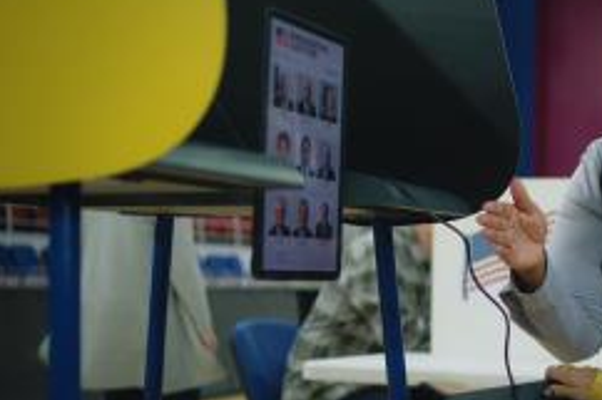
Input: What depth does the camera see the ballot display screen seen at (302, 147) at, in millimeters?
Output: Roughly 2791 mm
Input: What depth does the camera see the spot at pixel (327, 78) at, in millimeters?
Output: Roughly 2860 mm
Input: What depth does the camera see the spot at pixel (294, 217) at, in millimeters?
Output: Roughly 2774 mm
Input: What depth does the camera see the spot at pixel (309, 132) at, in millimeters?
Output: Roughly 2809 mm
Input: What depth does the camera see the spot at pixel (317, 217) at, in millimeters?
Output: Roughly 2823 mm
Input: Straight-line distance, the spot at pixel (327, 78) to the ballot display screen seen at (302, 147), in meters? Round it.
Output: Roughly 0.14 m
